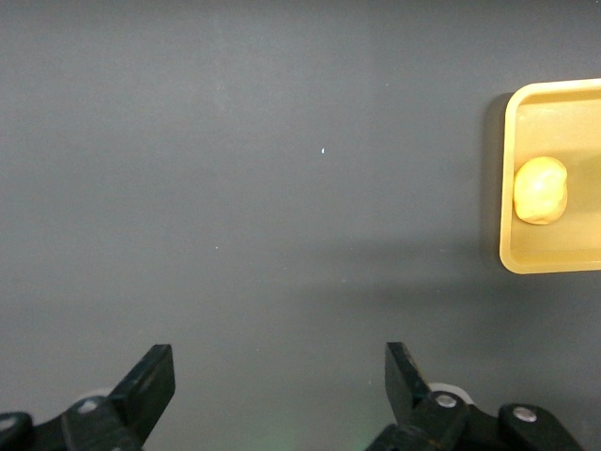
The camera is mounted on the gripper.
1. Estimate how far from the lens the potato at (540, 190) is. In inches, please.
18.7 inches or so.
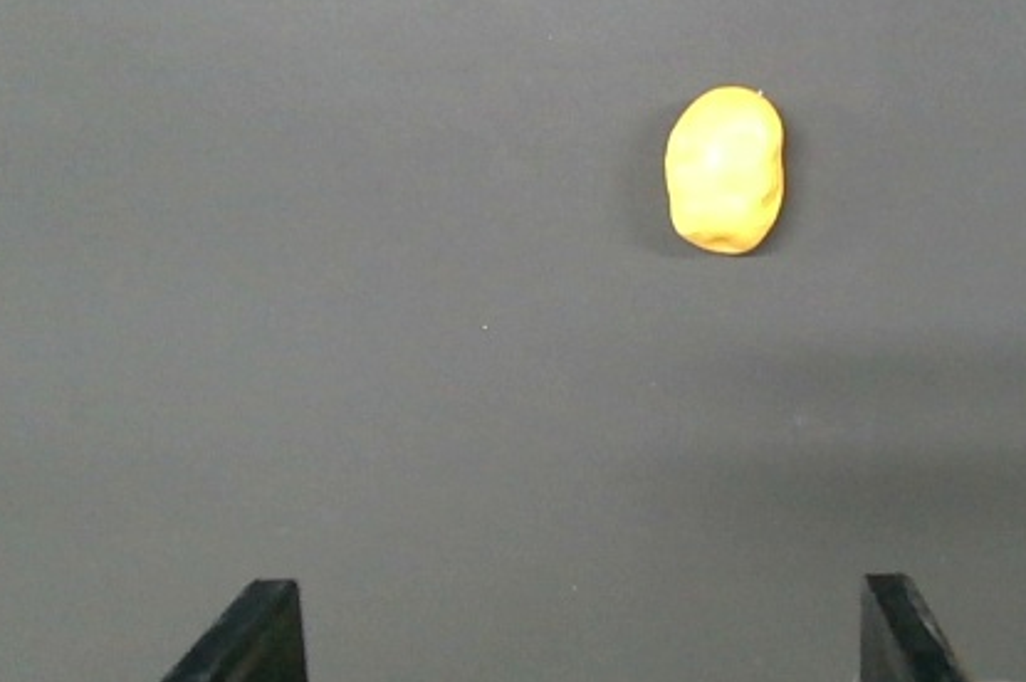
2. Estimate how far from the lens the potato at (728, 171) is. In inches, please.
20.7 inches or so.
